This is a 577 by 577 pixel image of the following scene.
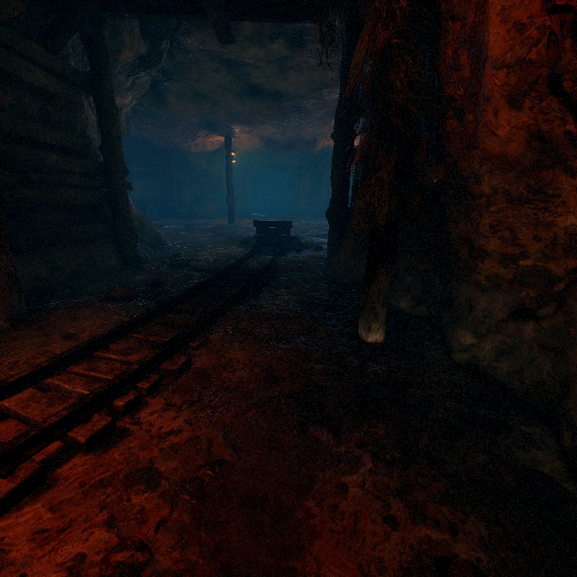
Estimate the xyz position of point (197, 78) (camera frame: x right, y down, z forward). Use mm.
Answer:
(-2724, -6301, 8672)

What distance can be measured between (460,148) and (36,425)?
3.61m

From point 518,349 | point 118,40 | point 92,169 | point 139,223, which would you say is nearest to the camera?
point 518,349

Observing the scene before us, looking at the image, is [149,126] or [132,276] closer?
[132,276]

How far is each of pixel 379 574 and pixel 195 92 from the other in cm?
1186

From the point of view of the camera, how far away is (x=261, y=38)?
6.48m

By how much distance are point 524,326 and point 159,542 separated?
272 centimetres

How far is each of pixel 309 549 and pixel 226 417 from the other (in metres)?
1.02

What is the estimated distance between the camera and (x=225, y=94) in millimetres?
9656

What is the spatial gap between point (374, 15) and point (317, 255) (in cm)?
500

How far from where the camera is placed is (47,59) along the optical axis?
3.91 m

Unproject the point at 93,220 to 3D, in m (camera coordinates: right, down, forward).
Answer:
(-3.52, -1.23, 5.20)

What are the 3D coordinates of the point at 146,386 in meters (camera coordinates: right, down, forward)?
(-1.11, 0.76, 2.25)

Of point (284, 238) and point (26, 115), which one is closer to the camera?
point (26, 115)

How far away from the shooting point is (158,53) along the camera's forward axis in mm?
6727

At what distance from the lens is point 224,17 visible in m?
4.27

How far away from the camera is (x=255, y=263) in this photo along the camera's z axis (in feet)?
21.1

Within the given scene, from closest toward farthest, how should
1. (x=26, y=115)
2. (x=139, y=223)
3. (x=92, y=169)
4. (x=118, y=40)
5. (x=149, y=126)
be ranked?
(x=26, y=115) < (x=92, y=169) < (x=118, y=40) < (x=139, y=223) < (x=149, y=126)

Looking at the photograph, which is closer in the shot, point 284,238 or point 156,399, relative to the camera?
point 156,399

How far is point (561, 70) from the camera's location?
155cm

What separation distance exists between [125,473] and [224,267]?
4.83 metres

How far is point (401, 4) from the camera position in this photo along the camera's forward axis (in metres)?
2.33

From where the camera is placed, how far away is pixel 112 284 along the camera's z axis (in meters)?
5.01
